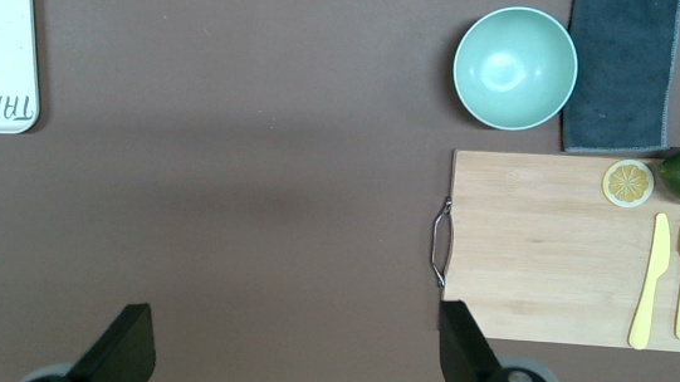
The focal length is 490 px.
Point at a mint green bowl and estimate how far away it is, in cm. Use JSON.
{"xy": [515, 68], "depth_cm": 56.8}
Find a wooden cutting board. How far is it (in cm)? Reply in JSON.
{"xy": [548, 261], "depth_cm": 59.1}
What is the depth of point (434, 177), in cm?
59.9
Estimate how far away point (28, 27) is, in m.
0.599
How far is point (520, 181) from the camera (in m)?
0.583
